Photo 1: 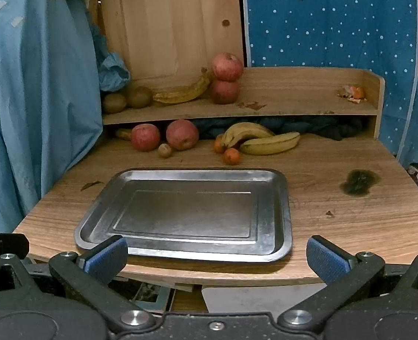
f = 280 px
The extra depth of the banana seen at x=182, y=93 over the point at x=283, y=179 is 8 inches.
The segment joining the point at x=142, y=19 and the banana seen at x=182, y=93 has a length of 9 inches.
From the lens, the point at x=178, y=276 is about 12 inches away.
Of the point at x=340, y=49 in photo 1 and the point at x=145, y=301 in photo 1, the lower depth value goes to the point at x=145, y=301 in photo 1.
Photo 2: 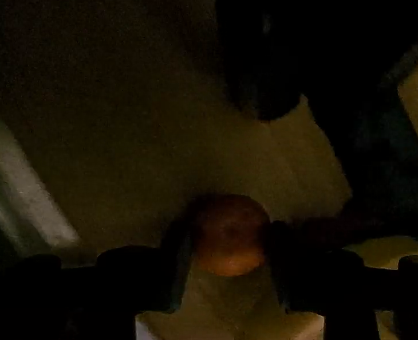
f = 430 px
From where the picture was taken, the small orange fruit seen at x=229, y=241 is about 5 inches away.
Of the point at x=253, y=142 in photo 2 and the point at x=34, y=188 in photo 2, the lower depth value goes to the point at x=34, y=188 in photo 2.
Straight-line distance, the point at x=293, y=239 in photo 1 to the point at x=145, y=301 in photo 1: 11 inches.
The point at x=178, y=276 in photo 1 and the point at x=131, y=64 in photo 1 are 22 inches apart.
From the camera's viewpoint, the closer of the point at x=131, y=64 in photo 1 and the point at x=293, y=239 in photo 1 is the point at x=293, y=239 in photo 1.
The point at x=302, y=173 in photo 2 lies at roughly 8 inches from the camera.
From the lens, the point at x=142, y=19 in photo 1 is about 24 inches away.
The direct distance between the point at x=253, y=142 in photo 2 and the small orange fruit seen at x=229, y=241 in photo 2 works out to 3 inches.
